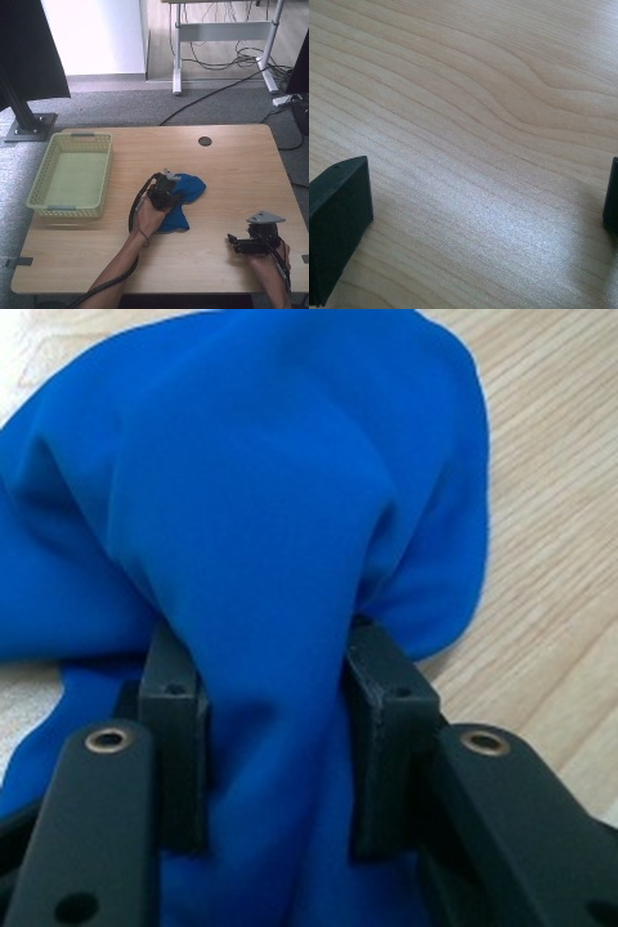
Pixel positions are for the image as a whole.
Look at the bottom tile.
Using depth, how far is the spot at [505, 503] from the blue cloth @ [237, 528] in metres? Number only.
Answer: 0.098
Using depth, how far is the spot at [542, 667] from the spot at [255, 392] in metres? Number only.
Answer: 0.091
Using depth, how far is the spot at [493, 340] from the spot at [168, 493] in metres? Number only.
Answer: 0.142
Using depth, how far is the spot at [73, 799] from the spot at [518, 647] in metres? Number only.
Answer: 0.107
Need depth of the blue cloth @ [237, 528] from the camera. In metres, please. Number only.
Answer: 0.075
